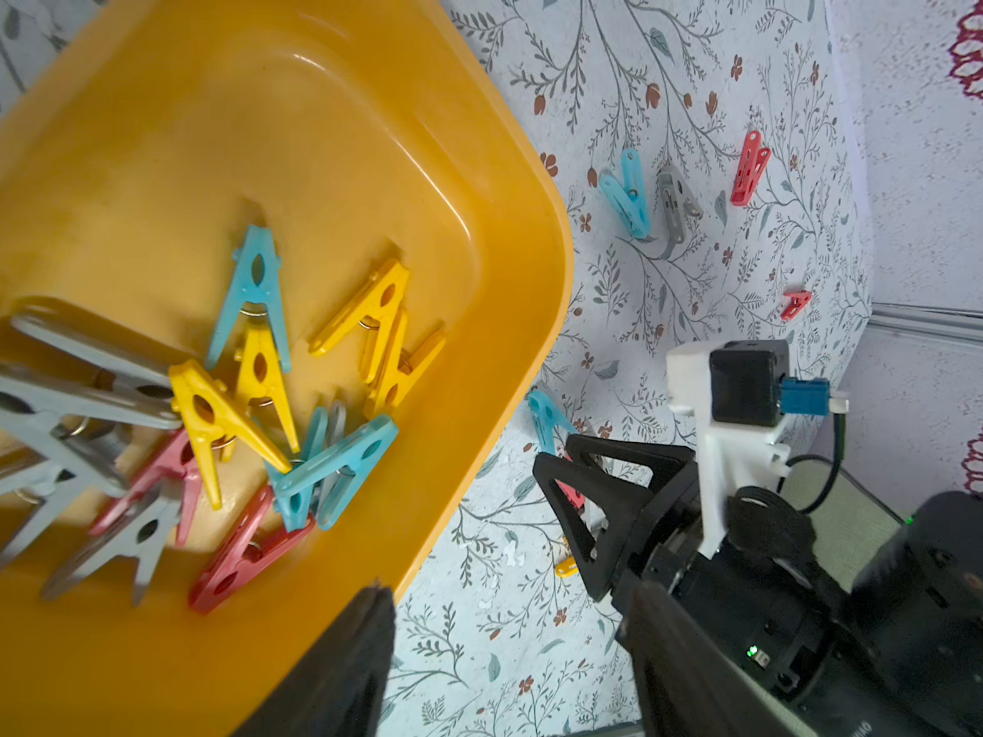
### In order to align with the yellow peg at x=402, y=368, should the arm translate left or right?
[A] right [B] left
B

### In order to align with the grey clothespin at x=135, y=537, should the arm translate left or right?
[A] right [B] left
B

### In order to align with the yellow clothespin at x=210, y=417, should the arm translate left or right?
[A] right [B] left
B

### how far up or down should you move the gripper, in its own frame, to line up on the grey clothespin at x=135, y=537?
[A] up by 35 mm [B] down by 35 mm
B

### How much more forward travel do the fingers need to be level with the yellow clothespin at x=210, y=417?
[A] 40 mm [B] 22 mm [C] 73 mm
C

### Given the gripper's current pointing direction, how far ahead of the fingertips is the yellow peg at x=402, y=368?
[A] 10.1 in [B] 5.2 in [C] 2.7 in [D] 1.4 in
B

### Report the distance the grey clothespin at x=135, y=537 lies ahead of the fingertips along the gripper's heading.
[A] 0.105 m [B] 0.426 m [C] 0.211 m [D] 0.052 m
D

